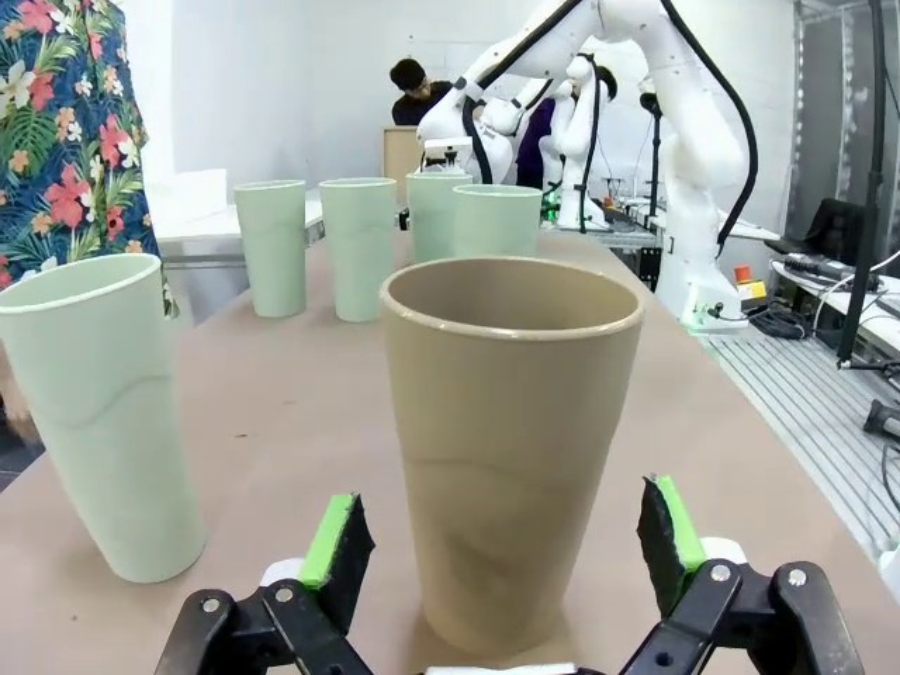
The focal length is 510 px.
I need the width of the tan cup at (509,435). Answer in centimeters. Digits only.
7.1
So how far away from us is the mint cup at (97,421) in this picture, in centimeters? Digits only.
17.7
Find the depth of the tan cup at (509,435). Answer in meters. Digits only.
0.142
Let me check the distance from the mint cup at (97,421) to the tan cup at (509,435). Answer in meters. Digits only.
0.168
